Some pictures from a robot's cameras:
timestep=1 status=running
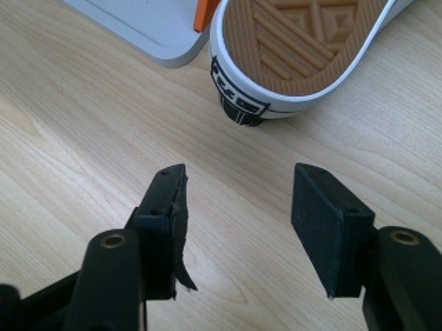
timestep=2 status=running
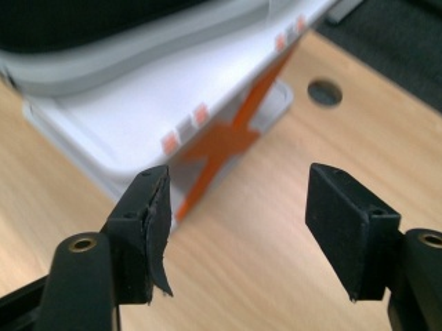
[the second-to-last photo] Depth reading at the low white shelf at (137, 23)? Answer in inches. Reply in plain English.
The low white shelf at (137, 23) sits about 8.5 inches away.
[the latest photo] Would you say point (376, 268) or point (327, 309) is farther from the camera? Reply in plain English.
Point (327, 309) is further.
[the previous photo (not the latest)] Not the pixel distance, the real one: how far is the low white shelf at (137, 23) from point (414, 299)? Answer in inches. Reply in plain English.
My estimate is 8.9 inches.
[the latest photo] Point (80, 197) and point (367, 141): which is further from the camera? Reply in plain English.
The farther one is point (367, 141).
